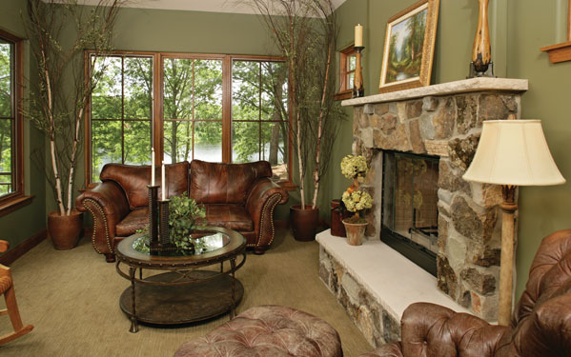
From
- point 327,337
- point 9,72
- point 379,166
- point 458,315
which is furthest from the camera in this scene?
point 9,72

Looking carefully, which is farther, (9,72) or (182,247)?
(9,72)

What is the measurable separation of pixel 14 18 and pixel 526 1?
4.52m

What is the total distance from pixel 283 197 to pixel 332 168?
1.31 meters

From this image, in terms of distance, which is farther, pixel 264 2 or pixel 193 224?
pixel 264 2

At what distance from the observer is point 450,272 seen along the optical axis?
256cm

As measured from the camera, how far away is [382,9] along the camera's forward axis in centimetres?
390

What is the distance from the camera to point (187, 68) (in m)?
5.38

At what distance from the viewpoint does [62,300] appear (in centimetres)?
333

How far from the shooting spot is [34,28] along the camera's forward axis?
4.76 metres

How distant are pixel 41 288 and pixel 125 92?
2.56 meters

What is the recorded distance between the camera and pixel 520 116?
2.29 meters

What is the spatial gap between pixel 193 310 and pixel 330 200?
290cm

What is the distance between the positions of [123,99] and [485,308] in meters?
4.50

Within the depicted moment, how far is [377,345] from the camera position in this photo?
264 cm

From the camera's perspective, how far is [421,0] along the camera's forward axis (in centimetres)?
314

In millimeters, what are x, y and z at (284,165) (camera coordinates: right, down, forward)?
(-12, -173, 5730)

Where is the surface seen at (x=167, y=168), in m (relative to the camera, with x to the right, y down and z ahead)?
(-1.32, -0.12, 4.93)

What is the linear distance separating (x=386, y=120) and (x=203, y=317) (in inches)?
76.0

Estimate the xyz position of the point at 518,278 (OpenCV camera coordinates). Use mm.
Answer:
(1240, 534, 2348)

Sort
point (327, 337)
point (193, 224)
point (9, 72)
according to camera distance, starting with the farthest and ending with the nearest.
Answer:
1. point (9, 72)
2. point (193, 224)
3. point (327, 337)

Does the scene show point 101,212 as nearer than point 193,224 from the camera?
No

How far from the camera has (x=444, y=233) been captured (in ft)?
8.66
